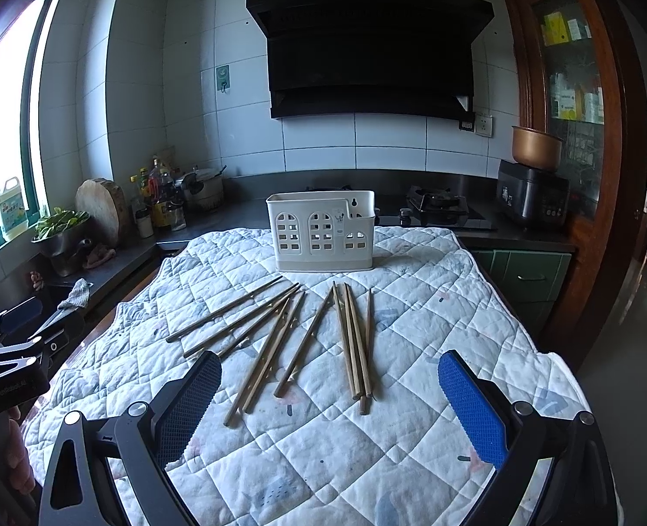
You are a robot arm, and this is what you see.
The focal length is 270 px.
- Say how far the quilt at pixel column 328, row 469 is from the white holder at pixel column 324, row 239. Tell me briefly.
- ~14.9 inches
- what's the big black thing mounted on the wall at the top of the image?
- It's a black range hood.
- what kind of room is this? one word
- Kitchen
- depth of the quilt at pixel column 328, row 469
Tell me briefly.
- Roughly 7.4 inches from the viewpoint.
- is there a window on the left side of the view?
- Yes, there is.
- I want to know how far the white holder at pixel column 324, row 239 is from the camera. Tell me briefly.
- 19.3 inches or so.
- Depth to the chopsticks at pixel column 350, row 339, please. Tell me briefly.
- It's 13.4 inches away.
